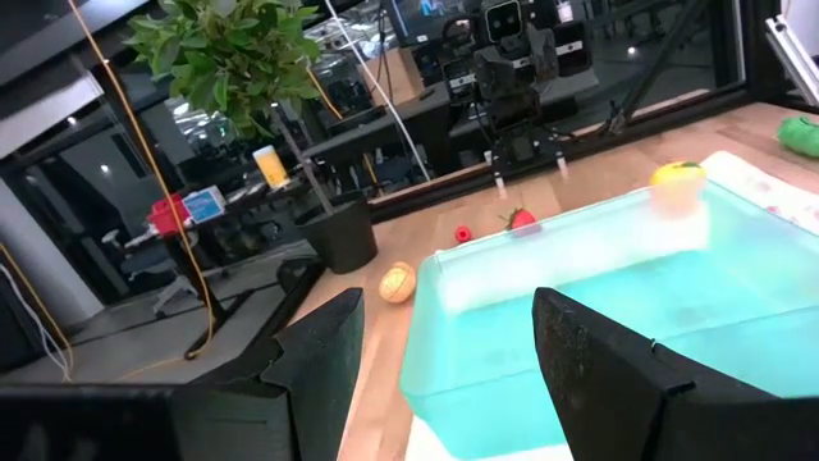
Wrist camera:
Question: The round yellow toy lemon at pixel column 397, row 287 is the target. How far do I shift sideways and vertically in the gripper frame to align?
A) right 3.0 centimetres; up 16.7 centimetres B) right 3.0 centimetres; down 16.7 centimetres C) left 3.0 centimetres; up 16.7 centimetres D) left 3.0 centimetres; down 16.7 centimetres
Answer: D)

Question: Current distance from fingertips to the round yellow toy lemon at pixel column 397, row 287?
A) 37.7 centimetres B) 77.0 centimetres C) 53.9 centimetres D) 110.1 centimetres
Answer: A)

